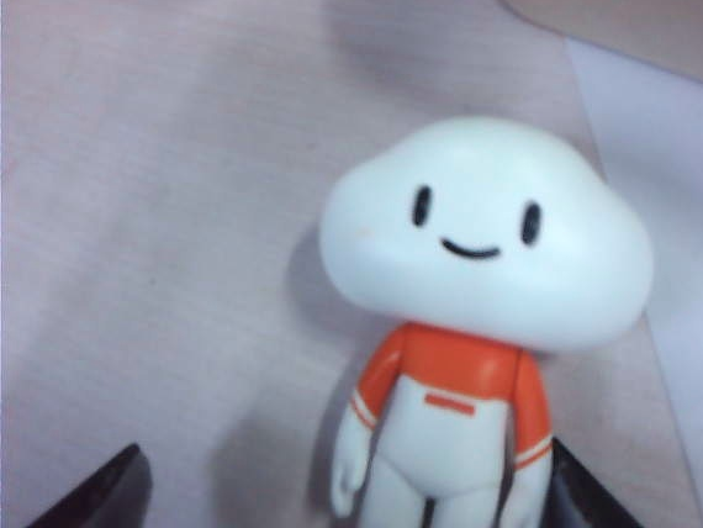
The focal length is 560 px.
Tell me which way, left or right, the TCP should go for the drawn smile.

right

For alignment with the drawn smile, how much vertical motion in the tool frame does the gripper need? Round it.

4 centimeters up

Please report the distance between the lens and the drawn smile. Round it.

about 8 centimeters

